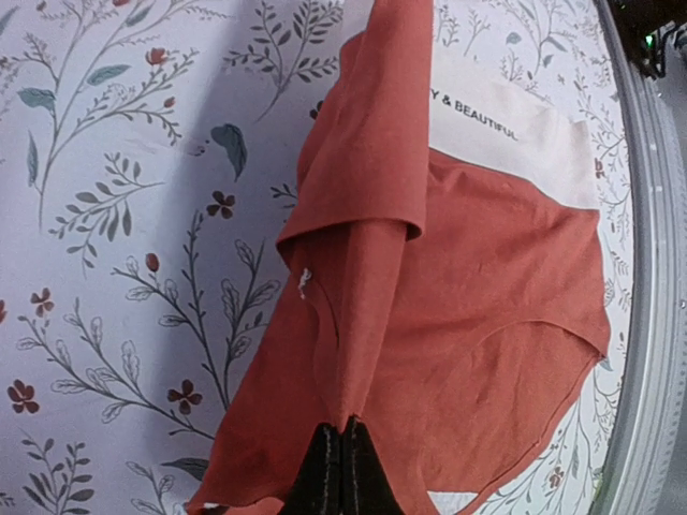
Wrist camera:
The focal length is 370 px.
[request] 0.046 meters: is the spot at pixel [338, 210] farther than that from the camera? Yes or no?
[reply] Yes
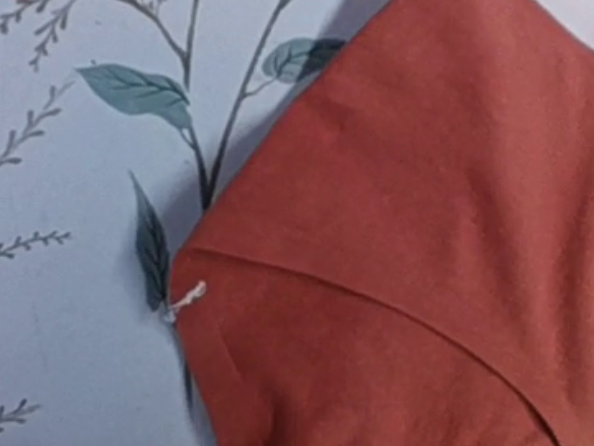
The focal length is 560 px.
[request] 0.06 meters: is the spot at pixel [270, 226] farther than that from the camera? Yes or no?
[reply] Yes
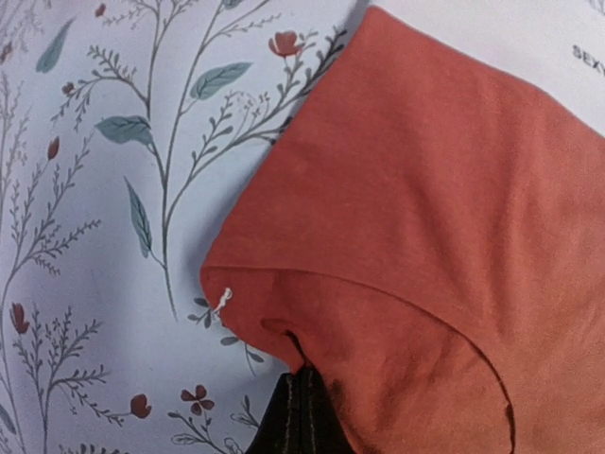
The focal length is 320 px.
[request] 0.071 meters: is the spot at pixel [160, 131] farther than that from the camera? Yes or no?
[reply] Yes
